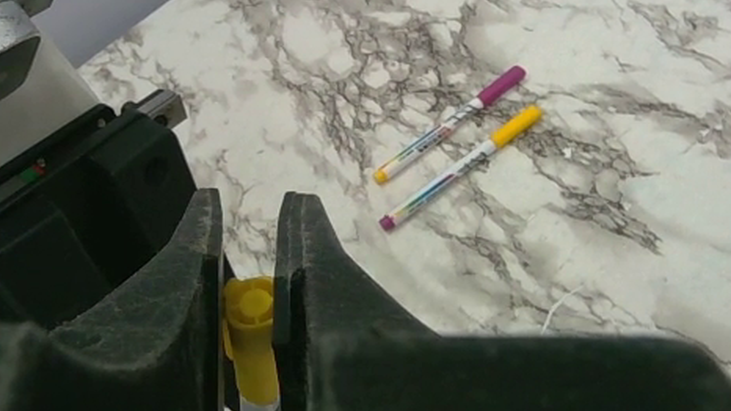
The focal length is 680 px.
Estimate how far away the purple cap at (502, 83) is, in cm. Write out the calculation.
Actual size ≈ 4.0 cm
Edges: (480, 101), (521, 69)
Apparent size = √((521 - 480)² + (101 - 69)²) = 52 px
Distance from the camera = focal length × actual size / apparent size = 680 × 4.0 / 52 = 52.3 cm
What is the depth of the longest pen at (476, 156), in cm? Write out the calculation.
Actual size ≈ 14.2 cm
Edges: (382, 228), (538, 109)
Apparent size = √((538 - 382)² + (228 - 109)²) = 196 px
Distance from the camera = focal length × actual size / apparent size = 680 × 14.2 / 196 = 49.3 cm
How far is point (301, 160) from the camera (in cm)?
55.2
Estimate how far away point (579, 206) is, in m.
0.444
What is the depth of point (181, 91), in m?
0.662
